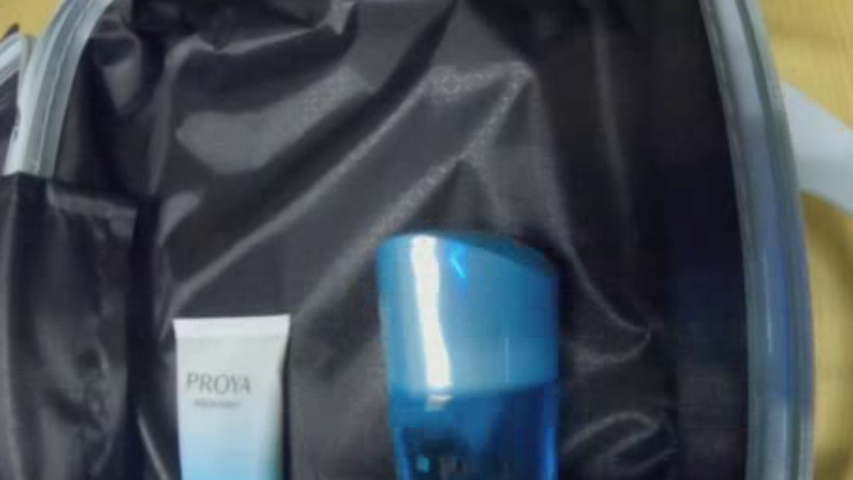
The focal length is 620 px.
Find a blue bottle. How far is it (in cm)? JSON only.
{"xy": [469, 449], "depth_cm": 12.1}
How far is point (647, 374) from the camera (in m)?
0.167
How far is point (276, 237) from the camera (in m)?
0.210
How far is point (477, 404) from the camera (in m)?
0.119
